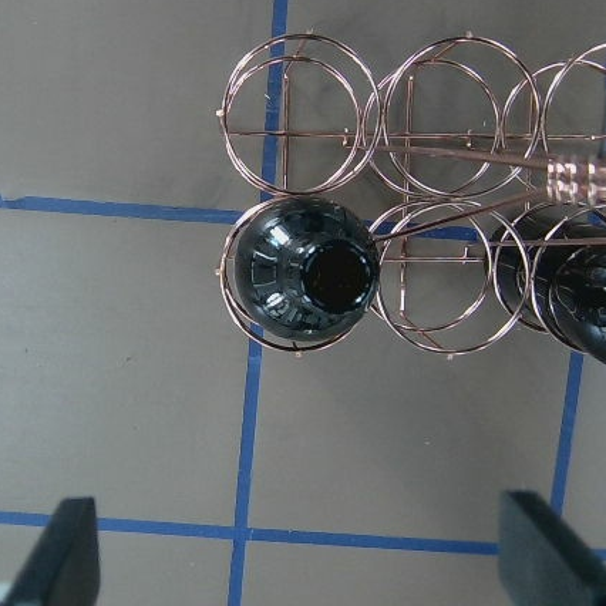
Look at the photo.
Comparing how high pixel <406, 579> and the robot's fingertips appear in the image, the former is lower.
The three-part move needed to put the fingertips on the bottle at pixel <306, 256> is 0.9 centimeters to the right, 5.5 centimeters up and 7.1 centimeters forward.
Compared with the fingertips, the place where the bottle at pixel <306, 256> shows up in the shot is higher.
